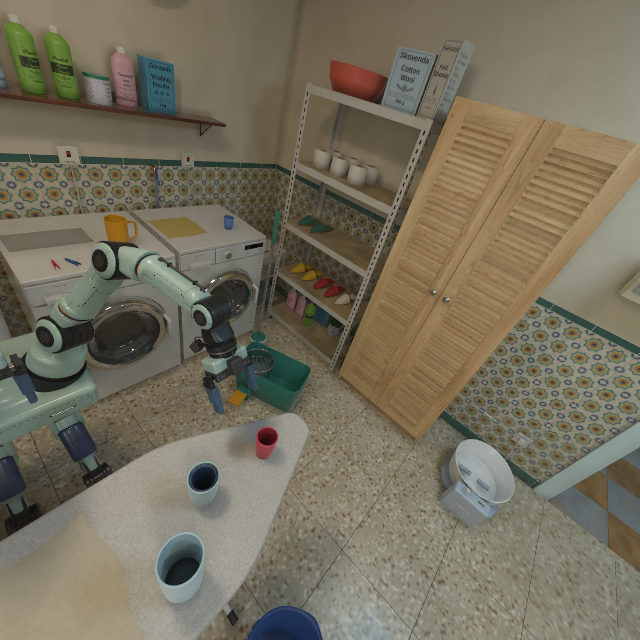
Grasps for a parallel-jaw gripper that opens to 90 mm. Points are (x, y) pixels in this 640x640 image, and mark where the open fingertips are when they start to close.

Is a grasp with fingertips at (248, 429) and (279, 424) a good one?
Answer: No

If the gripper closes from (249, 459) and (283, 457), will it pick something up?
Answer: No

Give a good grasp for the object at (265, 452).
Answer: [[251, 439], [279, 445]]

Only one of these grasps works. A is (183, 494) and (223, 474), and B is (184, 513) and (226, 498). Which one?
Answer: A

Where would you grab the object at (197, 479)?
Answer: [[181, 486], [223, 479]]

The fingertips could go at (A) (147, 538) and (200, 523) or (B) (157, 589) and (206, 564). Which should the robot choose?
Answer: B

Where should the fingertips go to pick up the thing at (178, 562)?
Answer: [[157, 591], [207, 566]]

